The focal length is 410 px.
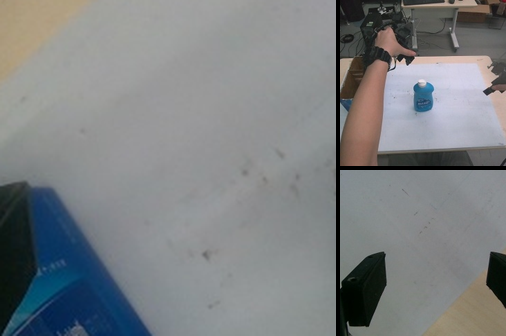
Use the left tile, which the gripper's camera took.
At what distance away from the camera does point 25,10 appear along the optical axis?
415 mm

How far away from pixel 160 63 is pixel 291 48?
11.0cm

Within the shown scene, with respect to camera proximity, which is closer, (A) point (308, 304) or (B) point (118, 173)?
(A) point (308, 304)

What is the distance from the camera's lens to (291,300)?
0.327 meters

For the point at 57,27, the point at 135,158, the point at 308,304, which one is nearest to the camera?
the point at 308,304

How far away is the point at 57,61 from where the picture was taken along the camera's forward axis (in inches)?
15.15

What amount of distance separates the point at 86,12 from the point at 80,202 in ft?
0.572

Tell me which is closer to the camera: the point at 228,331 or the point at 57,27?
the point at 228,331

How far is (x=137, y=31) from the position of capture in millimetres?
368

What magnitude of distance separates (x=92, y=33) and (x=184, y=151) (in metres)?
0.140

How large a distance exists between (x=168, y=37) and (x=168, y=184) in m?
0.129

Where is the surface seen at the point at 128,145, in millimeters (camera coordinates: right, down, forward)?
(-35, -20, 365)

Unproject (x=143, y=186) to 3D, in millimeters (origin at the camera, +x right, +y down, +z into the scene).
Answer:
(-22, 17, 360)

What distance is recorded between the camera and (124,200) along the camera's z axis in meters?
0.363

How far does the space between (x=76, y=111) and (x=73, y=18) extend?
87mm

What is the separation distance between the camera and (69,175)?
1.234 ft

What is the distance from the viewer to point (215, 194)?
1.132 ft

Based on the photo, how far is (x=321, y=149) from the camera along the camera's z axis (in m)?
0.328

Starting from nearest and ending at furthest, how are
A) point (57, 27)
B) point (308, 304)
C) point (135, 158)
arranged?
point (308, 304), point (135, 158), point (57, 27)

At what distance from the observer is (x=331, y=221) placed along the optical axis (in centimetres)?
32.4

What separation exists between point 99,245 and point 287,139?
0.185 metres

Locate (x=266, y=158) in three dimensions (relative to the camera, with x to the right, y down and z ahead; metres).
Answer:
(0.081, -0.008, 0.337)

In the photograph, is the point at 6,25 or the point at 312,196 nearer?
the point at 312,196
